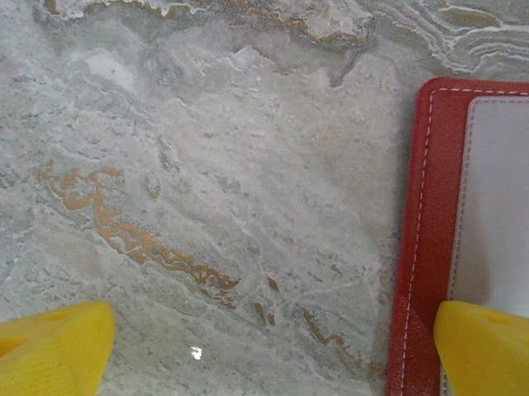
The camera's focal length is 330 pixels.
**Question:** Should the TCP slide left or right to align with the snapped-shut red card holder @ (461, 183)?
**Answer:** right

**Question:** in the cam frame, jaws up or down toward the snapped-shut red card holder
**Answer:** up

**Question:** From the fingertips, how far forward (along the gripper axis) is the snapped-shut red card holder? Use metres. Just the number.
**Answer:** 0.017

